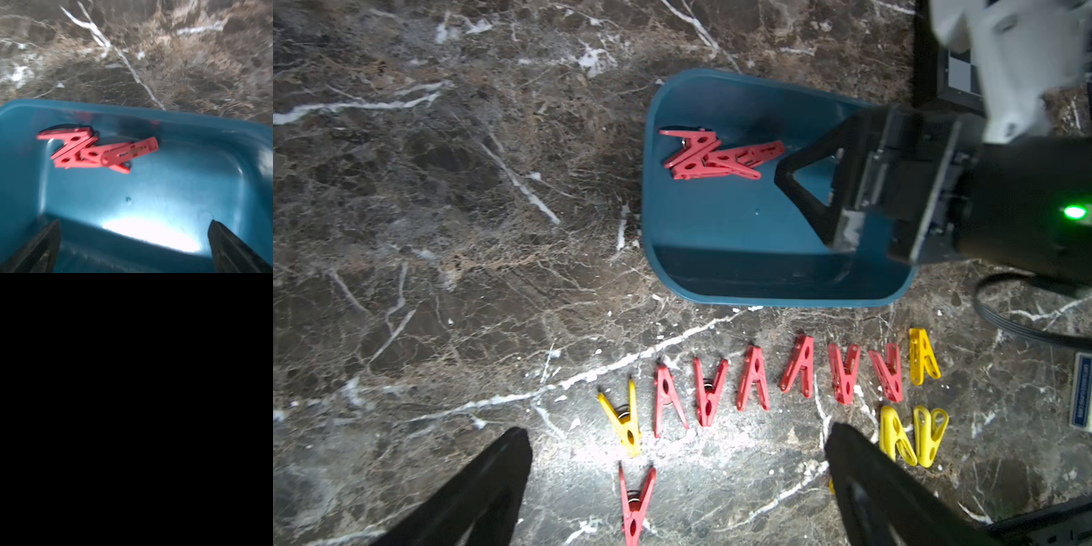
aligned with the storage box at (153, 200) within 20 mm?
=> No.
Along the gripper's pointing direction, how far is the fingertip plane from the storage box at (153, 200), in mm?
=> 55 mm.
